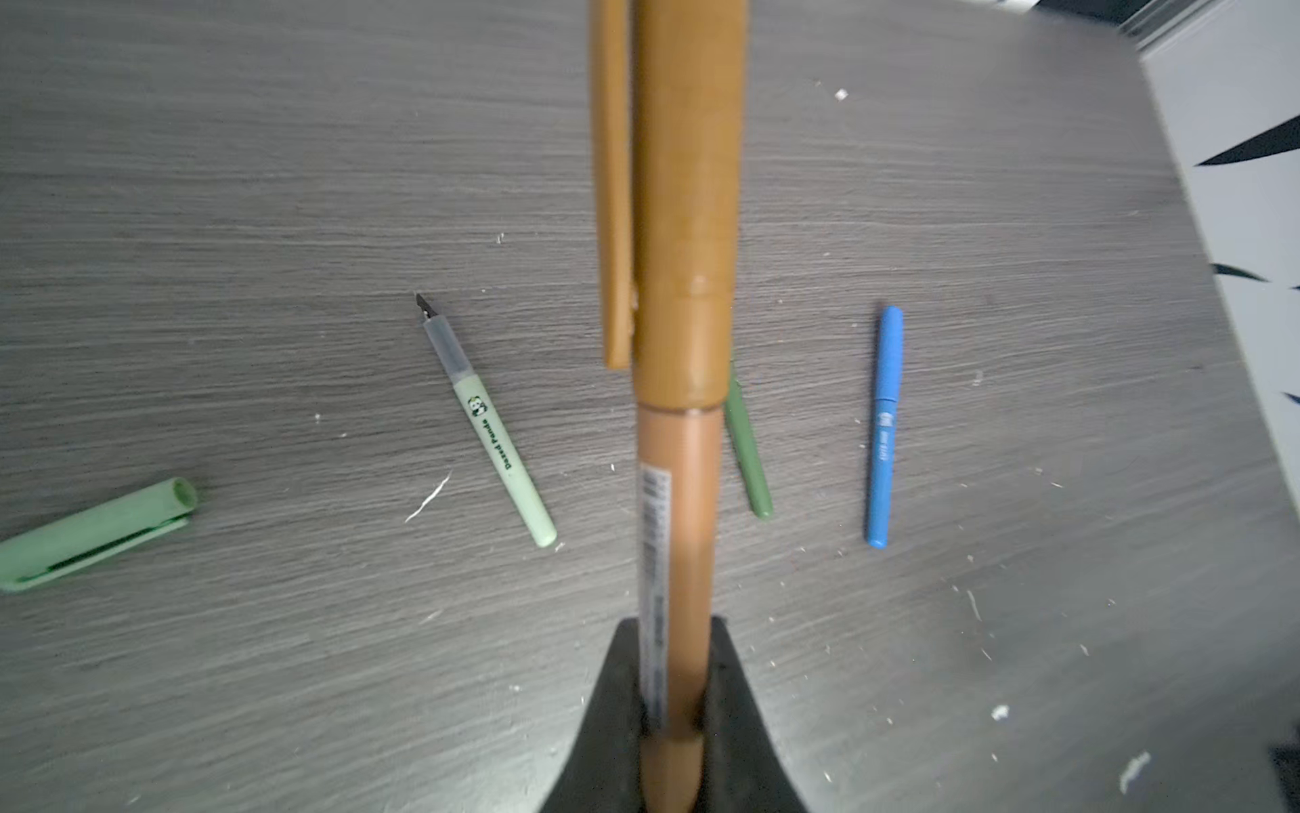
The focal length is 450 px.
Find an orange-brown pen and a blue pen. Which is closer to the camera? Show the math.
Orange-brown pen: pixel (674, 230), depth ≈ 5.0 cm
Blue pen: pixel (891, 320), depth ≈ 28.7 cm
Compare the depths: 5.0 < 28.7
Closer to the camera: orange-brown pen
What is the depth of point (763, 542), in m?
0.245
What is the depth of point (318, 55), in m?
0.226
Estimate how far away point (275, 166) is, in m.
0.210
